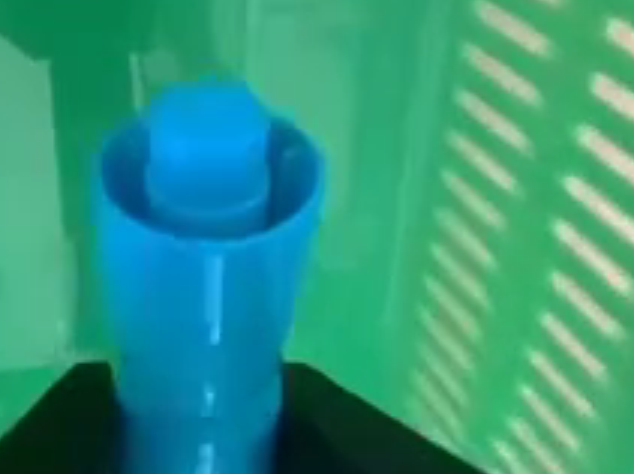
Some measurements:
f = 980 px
How far away from the viewer does point (166, 190) sit (cm)? Tell me briefly.

Along the camera's viewing axis, point (166, 190) is 7 centimeters out.

How far away from the viewer does the blue marker at (196, 418) sit (cm)? Tell me briefly.

Along the camera's viewing axis, the blue marker at (196, 418) is 8 centimeters out.

How far away from the viewer does point (419, 133) sit (cm)? Tell me briefly.

Along the camera's viewing axis, point (419, 133) is 16 centimeters out.

How far away from the viewer does point (545, 184) sit (cm)? Tell me briefly.

Along the camera's viewing axis, point (545, 184) is 13 centimeters out.

How far away from the viewer does point (317, 415) sit (cm)? Tell me briefly.

Along the camera's viewing axis, point (317, 415) is 9 centimeters out.

